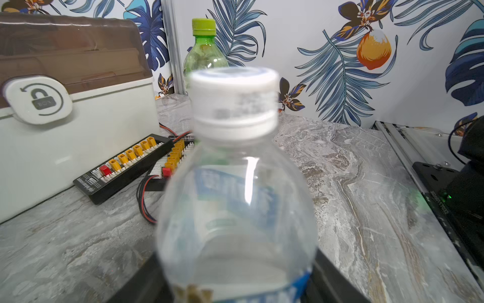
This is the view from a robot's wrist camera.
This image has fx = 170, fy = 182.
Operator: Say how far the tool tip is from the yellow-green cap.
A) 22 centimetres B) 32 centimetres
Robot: A) 22 centimetres
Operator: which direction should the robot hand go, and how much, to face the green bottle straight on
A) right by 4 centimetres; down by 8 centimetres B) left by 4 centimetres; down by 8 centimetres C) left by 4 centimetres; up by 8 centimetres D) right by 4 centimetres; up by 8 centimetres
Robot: C) left by 4 centimetres; up by 8 centimetres
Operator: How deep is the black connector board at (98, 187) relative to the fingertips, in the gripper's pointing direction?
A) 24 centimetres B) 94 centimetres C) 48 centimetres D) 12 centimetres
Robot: D) 12 centimetres
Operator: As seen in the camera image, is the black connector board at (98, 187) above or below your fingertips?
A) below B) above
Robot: B) above
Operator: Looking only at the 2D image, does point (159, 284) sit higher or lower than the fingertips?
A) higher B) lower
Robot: B) lower
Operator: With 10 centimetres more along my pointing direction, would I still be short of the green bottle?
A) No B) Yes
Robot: B) Yes
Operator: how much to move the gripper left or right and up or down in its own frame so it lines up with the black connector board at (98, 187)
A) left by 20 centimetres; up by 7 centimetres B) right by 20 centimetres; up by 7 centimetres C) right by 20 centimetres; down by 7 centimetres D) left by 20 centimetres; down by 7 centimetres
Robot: D) left by 20 centimetres; down by 7 centimetres
